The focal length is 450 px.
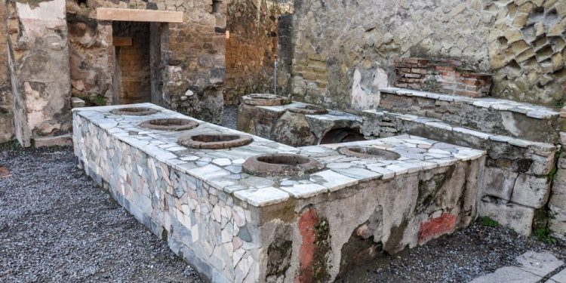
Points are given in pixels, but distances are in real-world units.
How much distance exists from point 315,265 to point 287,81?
17.5 ft

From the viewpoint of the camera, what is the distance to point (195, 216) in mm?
3213

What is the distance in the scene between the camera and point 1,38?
6.53 m

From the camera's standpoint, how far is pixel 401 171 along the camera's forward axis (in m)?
3.34

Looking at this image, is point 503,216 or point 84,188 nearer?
point 503,216

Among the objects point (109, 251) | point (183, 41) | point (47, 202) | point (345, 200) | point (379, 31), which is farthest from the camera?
point (183, 41)

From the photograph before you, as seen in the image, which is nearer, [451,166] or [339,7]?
[451,166]

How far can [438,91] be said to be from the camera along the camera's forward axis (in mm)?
5074

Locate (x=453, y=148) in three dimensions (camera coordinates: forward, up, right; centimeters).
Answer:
(426, -6, 161)

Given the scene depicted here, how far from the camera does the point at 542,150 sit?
3.82 m

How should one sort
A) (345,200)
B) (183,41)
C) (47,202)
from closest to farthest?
1. (345,200)
2. (47,202)
3. (183,41)

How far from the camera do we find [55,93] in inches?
255

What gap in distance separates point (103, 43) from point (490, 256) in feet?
19.9

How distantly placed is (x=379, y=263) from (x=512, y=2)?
3.02 meters

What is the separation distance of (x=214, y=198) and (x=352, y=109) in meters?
4.13

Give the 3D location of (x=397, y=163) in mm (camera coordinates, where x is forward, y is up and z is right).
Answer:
(3551, -172, 900)

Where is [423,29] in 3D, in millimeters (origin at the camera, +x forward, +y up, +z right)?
(5477, 1366, 1709)

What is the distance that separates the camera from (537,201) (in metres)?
3.90

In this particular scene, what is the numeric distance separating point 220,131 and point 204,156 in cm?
110

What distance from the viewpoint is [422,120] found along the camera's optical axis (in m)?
4.81

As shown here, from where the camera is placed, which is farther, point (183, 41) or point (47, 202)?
point (183, 41)

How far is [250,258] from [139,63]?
8149 mm

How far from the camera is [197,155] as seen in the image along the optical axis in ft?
11.9
